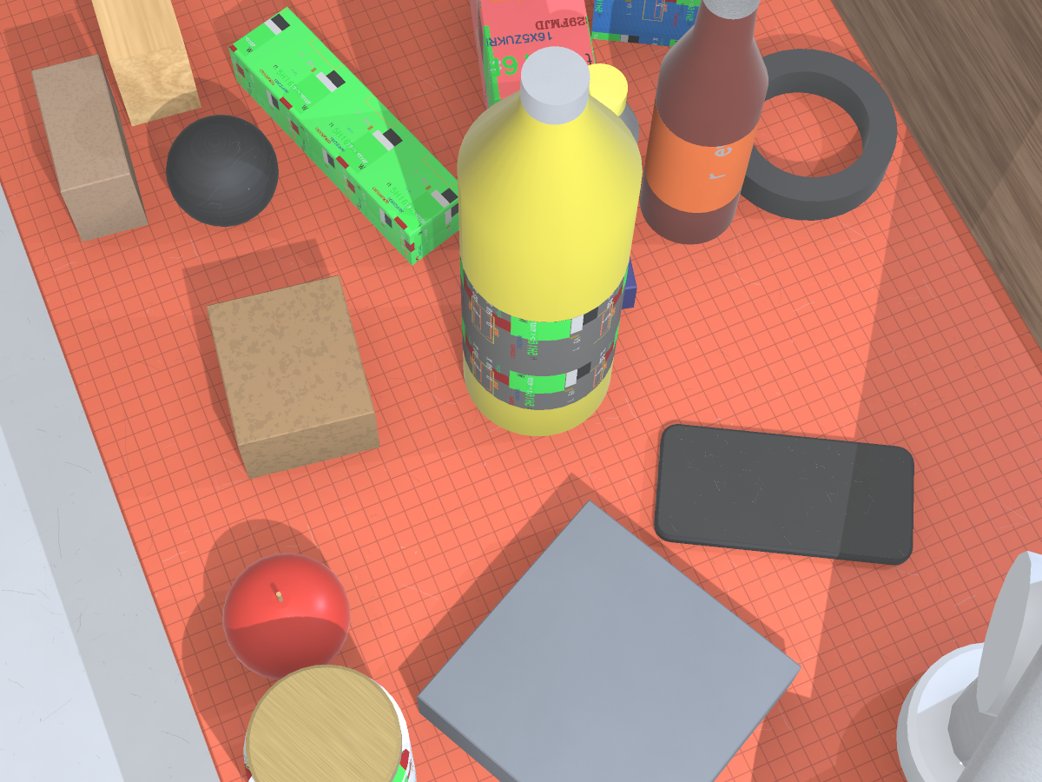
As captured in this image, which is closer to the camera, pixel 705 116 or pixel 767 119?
pixel 705 116

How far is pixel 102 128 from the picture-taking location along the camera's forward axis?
3.434 feet

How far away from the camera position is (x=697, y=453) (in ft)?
3.380

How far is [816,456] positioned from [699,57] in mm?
244

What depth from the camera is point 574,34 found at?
106.3 cm

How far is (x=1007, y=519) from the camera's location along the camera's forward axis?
3.367ft

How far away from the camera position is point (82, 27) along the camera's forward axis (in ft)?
3.767

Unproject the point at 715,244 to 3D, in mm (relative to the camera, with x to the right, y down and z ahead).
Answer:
(119, -90, 1093)

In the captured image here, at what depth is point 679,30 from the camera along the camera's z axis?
1.132 m

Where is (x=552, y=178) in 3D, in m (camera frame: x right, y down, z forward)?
(0.014, -0.096, 0.804)

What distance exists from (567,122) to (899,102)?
2.684 ft

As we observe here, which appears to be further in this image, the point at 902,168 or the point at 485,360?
the point at 902,168

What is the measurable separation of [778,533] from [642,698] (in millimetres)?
135

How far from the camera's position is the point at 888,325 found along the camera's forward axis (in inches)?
42.27

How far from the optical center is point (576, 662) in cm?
94.8

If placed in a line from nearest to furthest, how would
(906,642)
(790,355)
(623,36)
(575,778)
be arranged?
(575,778) < (906,642) < (790,355) < (623,36)

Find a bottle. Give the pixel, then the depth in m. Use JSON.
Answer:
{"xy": [544, 247], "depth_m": 0.827}

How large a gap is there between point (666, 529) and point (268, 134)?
14.03 inches

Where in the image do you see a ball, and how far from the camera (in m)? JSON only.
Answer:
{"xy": [222, 170], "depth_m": 1.037}
